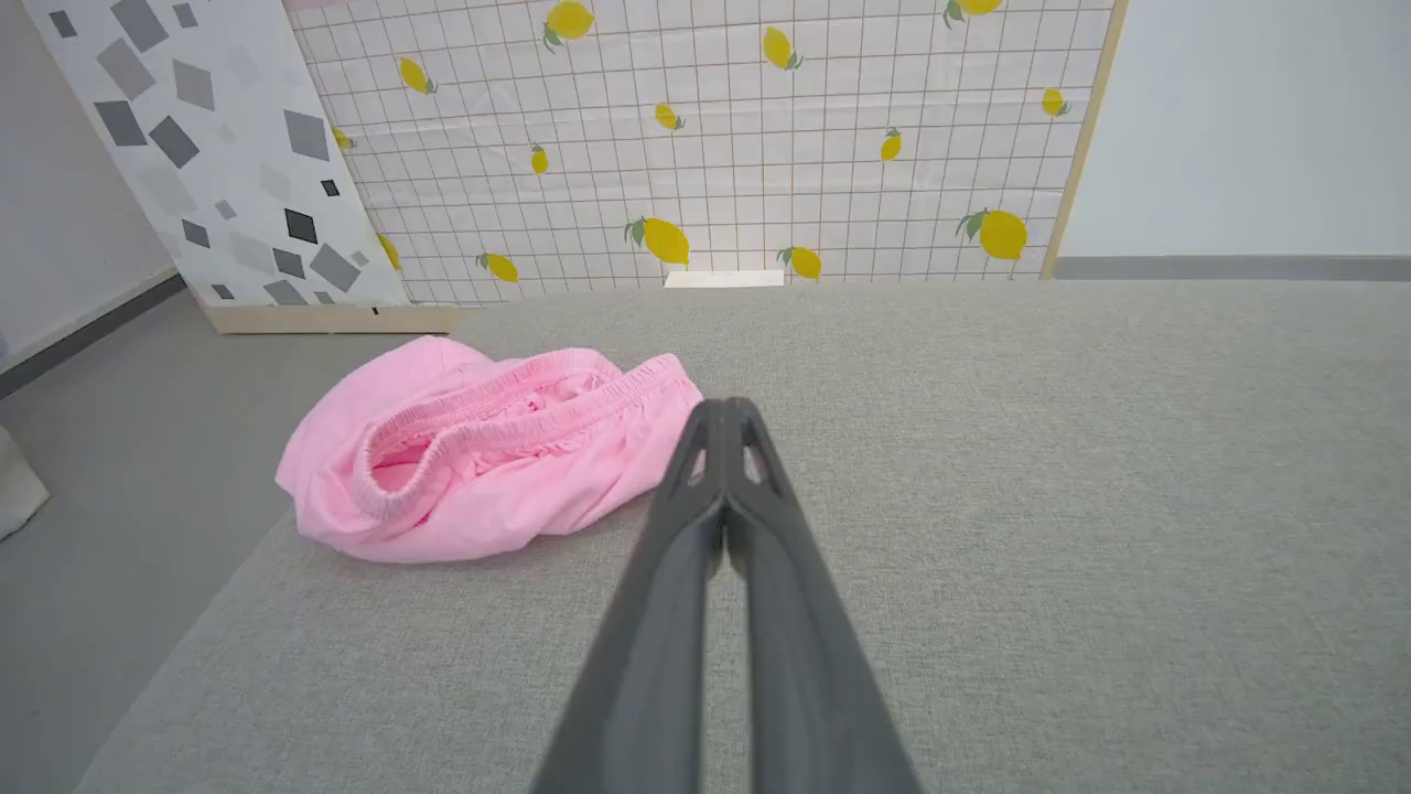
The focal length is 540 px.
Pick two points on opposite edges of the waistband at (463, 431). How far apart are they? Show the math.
Physical size ≈ 14.6 cm
Edges: (349, 483), (613, 365)
Size in pixels = sqrt((613 - 349)^2 + (483 - 365)^2) = 289 px
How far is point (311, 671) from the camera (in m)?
0.248
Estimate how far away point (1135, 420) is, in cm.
30.9
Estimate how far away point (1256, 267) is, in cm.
105.5
